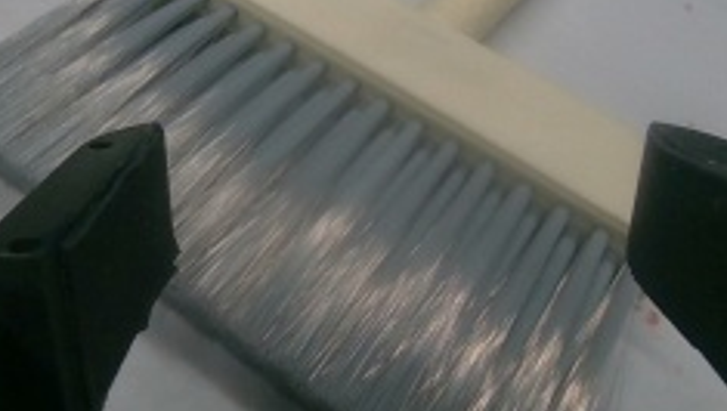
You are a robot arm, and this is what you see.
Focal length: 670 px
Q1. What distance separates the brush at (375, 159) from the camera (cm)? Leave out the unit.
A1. 15

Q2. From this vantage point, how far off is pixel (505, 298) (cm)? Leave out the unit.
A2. 14

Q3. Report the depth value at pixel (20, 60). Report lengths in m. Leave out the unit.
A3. 0.15

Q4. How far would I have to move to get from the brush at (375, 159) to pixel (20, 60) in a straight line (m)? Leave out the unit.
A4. 0.09

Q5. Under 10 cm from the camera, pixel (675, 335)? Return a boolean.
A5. false

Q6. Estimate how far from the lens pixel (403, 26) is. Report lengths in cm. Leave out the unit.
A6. 17

